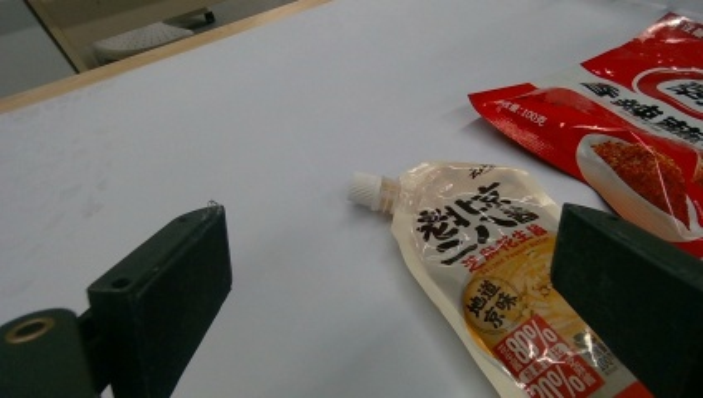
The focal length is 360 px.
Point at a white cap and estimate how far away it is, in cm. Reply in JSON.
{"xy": [365, 188], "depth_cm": 19.4}
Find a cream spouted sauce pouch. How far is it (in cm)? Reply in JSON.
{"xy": [475, 228], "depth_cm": 18.4}
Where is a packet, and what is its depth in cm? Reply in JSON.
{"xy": [606, 118], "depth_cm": 20.8}
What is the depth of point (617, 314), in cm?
7.4
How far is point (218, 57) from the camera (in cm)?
35.5
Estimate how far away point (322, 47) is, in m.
0.35
